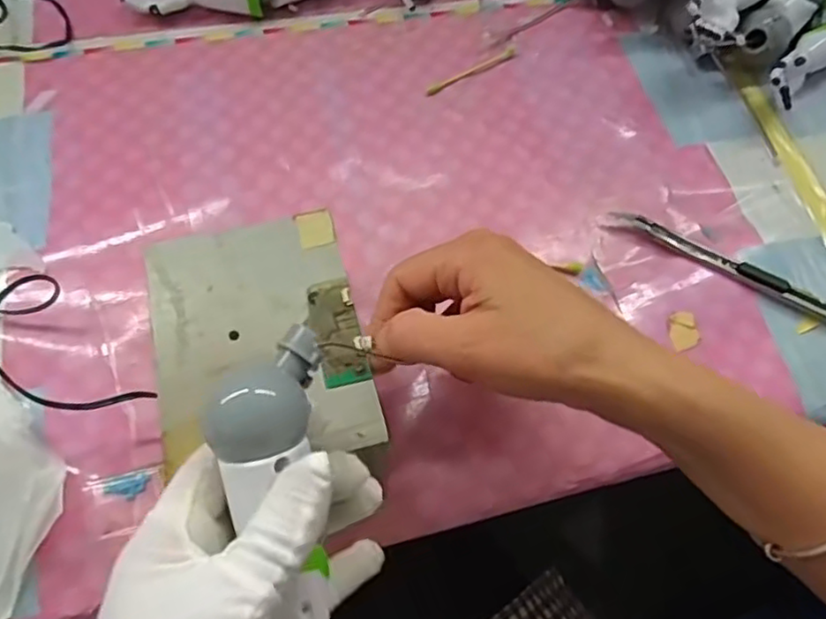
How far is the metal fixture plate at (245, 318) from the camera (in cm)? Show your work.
Endpoints: (308, 211), (343, 450)
Physical span ≈ 10.9 cm
Span in pixels = √((343 − 308)² + (450 − 211)²) = 242 px
Focal length ≈ 660 px
Distance from the camera = focal length × physical span / span in pixels = 660 × 10.9 / 242 = 29.7 cm
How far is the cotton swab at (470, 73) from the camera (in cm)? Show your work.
Endpoints: (426, 95), (515, 50)
Physical span ≈ 6.8 cm
Span in pixels = √((515 − 426)² + (95 − 50)²) = 100 px
Distance from the camera = focal length × physical span / span in pixels = 660 × 6.8 / 100 = 44.9 cm
